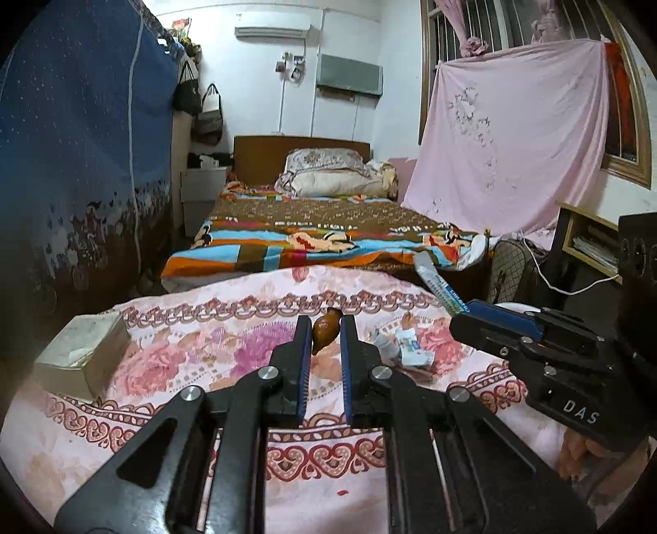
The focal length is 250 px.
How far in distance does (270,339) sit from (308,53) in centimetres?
286.2

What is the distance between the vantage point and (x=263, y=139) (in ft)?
7.238

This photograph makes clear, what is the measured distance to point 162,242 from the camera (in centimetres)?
138.4

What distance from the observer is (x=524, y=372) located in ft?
0.264

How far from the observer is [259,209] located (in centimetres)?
140.8

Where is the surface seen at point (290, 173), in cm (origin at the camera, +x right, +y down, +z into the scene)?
(-28.1, -74.8, 203.9)

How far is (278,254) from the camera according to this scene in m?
0.656

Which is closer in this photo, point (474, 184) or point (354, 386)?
point (354, 386)

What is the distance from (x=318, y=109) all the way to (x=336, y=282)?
2.520 meters

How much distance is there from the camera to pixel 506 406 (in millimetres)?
142

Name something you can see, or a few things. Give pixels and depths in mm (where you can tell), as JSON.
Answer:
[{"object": "small brown scrap", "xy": [325, 335], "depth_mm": 114}, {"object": "tissue box", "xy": [82, 357]}, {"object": "bed", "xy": [320, 230], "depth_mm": 1067}]

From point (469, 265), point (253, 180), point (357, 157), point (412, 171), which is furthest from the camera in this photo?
point (253, 180)

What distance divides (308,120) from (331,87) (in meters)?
0.442

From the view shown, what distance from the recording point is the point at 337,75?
2088mm

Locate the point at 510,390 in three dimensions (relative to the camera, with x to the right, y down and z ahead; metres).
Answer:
(0.165, 0.114, 0.156)

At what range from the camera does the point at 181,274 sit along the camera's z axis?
1.752 ft

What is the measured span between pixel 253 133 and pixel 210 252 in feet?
6.866

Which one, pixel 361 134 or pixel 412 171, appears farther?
pixel 361 134
